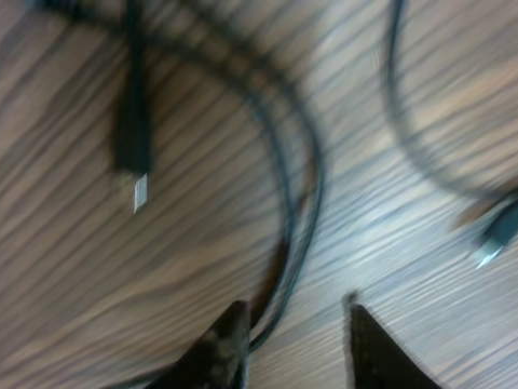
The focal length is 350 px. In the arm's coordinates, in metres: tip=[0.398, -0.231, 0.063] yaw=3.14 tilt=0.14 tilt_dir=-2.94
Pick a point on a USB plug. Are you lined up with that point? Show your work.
USB plug: pixel (133, 151)
Going straight down, the gripper lands at: (280, 207)
Error right in the picture ~ -0.057 m
Error up in the picture ~ 0.028 m
Picture right, in the arm's axes = (cos(yaw), sin(yaw)) = (cos(3.14), sin(3.14)) = (-1.000, 0.002)
Picture up, in the arm's axes = (-sin(yaw), cos(yaw)) = (-0.002, -1.000)
Move = error right * picture right + error up * picture up = -0.057 * (-1.000, 0.002) + 0.028 * (-0.002, -1.000) = (0.057, -0.028) m
Goal = tip + move = (0.398, -0.231) + (0.057, -0.028) = (0.455, -0.259) m
Length of the move = sqrt(0.057**2 + (-0.028)**2) = 0.064 m
Lined up (within 0.02 m)? 0.064 >= 0.02, so no
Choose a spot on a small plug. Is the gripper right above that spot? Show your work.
Small plug: pixel (495, 229)
Going straight down, the gripper lands at: (280, 207)
Error right in the picture ~ 0.106 m
Error up in the picture ~ -0.016 m
Picture right, in the arm's axes = (cos(yaw), sin(yaw)) = (cos(3.14), sin(3.14)) = (-1.000, 0.002)
Picture up, in the arm's axes = (-sin(yaw), cos(yaw)) = (-0.002, -1.000)
Move = error right * picture right + error up * picture up = 0.106 * (-1.000, 0.002) + (-0.016) * (-0.002, -1.000) = (-0.106, 0.016) m
Goal = tip + move = (0.398, -0.231) + (-0.106, 0.016) = (0.292, -0.215) m
Length of the move = sqrt((-0.106)**2 + 0.016**2) = 0.107 m
Lined up (within 0.02 m)? 0.107 >= 0.02, so no
